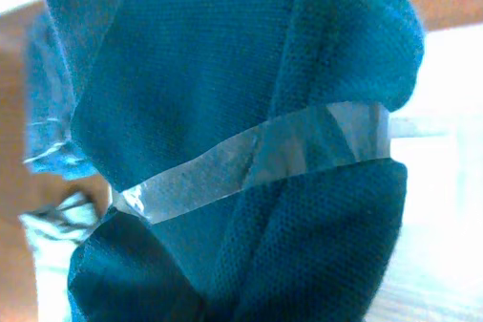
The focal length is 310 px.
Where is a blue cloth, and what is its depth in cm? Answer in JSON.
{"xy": [55, 157], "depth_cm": 46.1}
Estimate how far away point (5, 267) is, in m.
0.61
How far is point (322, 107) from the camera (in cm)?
9.0
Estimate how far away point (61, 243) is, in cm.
44.7
